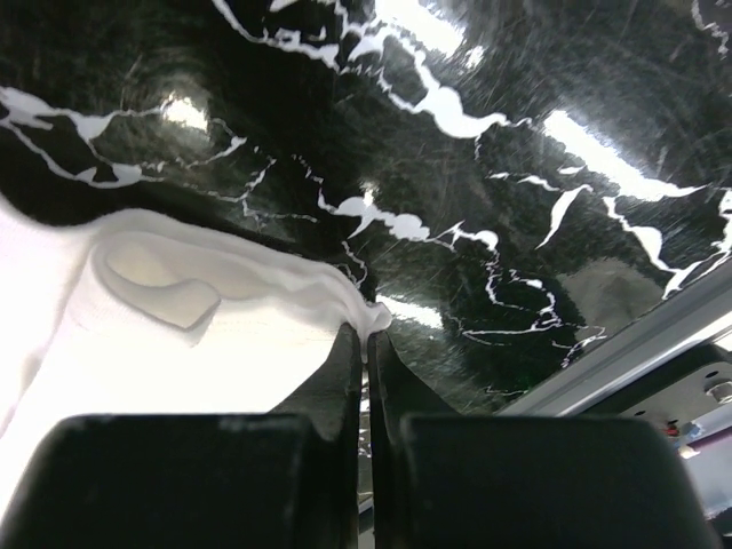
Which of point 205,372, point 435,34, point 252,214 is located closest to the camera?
point 435,34

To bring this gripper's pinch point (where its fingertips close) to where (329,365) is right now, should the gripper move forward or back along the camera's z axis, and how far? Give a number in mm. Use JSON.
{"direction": "back", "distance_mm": 42}

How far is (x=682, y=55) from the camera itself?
0.102 meters

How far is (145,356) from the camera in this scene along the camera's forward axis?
0.141m

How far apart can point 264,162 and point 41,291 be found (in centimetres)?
7.0

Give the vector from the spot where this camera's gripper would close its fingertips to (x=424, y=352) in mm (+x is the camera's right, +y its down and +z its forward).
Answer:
(23, 9, 27)

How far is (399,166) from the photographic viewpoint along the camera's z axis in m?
0.111

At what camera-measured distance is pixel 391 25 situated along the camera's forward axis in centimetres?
8.7

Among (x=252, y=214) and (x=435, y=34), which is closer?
(x=435, y=34)

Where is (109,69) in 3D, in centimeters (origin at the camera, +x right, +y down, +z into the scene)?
(-5.0, -4.0, 8.4)

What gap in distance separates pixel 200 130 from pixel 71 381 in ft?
0.330

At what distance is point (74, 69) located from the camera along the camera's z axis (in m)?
0.083

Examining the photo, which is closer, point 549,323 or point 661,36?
point 661,36

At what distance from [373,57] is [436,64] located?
0.014 meters

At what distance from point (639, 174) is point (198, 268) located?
0.416ft

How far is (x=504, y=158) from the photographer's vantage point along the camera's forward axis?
115 mm

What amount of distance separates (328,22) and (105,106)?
0.156 feet

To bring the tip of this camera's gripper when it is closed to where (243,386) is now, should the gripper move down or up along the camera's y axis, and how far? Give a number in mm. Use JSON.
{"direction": "down", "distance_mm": 19}

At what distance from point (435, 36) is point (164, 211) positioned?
74 mm

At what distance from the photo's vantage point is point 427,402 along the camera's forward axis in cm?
8.6

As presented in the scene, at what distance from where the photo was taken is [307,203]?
11.5 centimetres

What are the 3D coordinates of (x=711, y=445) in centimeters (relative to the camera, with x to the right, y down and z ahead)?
(24.4, 11.9, 31.6)

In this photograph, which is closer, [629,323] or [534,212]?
[534,212]

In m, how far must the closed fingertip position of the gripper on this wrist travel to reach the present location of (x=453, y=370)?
0.058

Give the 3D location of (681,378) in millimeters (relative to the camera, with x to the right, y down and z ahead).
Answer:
(152, 48, 216)

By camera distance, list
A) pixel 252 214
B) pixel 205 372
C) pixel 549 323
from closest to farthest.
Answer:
pixel 252 214, pixel 205 372, pixel 549 323

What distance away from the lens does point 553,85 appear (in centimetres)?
10.2
